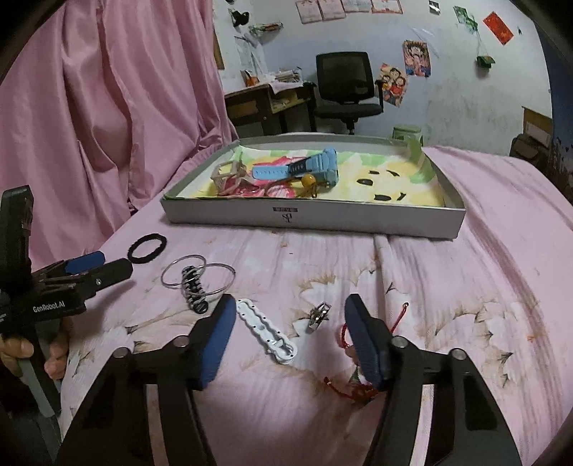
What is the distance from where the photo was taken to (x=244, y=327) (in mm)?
135

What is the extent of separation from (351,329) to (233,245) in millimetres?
137

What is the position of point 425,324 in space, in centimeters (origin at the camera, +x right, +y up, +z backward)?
(8.9, -5.4, -11.5)

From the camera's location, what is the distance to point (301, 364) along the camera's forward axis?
11.5cm

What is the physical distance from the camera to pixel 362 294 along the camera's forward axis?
148 mm

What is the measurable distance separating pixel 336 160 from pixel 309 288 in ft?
0.505

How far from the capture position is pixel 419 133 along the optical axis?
1.407m

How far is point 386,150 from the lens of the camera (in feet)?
1.148

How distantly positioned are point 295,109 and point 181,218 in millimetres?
1991

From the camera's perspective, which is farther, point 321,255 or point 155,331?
point 321,255

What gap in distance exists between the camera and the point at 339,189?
264 mm

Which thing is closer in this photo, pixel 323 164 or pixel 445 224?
pixel 445 224

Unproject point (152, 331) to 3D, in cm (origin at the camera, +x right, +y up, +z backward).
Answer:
(-9.5, -6.3, -12.4)

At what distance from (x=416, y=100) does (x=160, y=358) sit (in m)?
2.231

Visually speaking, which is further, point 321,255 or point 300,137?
point 300,137

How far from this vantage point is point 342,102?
155.8 cm

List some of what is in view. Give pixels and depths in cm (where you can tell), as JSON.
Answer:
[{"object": "small silver ring", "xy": [318, 314]}, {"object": "white plastic clip", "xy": [266, 331], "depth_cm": 13.4}]

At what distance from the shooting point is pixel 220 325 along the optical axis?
8.9cm
